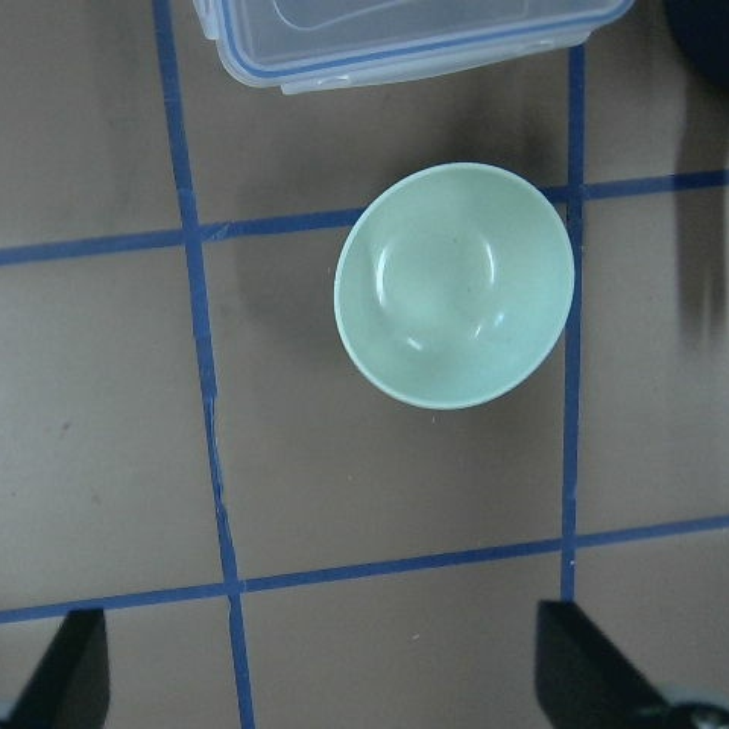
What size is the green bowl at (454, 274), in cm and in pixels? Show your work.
True size ≈ 13.6 cm
Edges: (454, 164), (454, 407)
Size in pixels = 407 − 164 = 243 px
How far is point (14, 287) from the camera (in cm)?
42.9
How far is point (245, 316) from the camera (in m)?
0.44
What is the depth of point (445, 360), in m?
0.44
